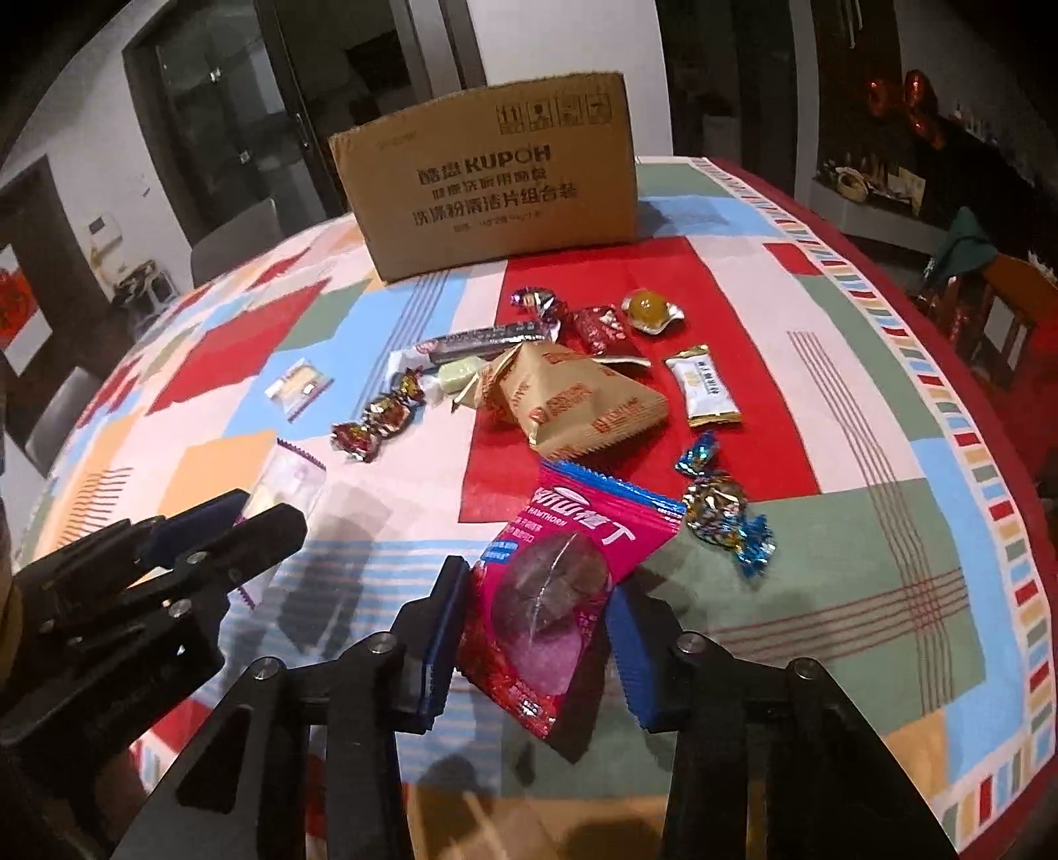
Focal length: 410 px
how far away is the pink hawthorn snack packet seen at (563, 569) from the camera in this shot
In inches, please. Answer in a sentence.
From where the picture was taken, the pink hawthorn snack packet seen at (563, 569) is about 4.1 inches away.
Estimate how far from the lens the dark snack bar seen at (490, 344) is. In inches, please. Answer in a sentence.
Relative to the camera, the dark snack bar seen at (490, 344) sits at a depth of 8.7 inches.
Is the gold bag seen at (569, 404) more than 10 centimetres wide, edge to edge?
Nope.
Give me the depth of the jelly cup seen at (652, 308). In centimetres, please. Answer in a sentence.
From the viewpoint of this photo, the jelly cup seen at (652, 308) is 22.0 centimetres away.
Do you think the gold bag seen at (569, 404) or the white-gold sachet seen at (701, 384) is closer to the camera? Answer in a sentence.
The gold bag seen at (569, 404) and the white-gold sachet seen at (701, 384) differ in depth, and the closer of them is the gold bag.
